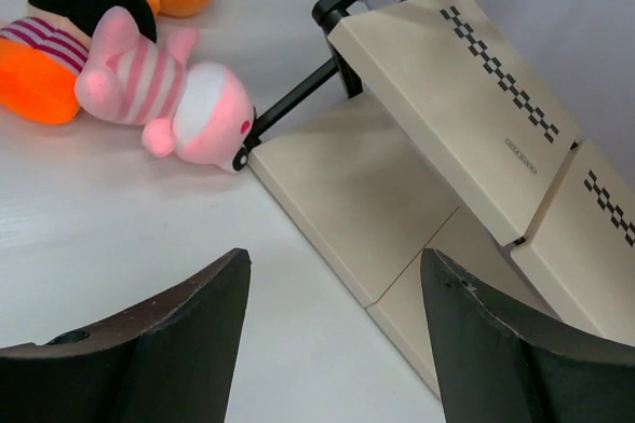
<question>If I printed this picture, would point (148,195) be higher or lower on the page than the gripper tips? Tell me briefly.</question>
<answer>Point (148,195) is higher in the picture.</answer>
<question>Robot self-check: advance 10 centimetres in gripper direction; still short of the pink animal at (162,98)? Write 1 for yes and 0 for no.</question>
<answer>1</answer>
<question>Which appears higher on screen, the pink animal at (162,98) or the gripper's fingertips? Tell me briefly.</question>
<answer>In the 2D image, the pink animal at (162,98) appears higher than the gripper's fingertips.</answer>
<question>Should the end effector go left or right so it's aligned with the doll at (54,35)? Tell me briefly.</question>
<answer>Left, that's it.</answer>
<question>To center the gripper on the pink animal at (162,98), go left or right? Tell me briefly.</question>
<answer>Left, no doubt.</answer>
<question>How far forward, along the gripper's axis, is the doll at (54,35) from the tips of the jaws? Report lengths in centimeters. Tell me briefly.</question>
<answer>Something like 27.4 centimetres.</answer>
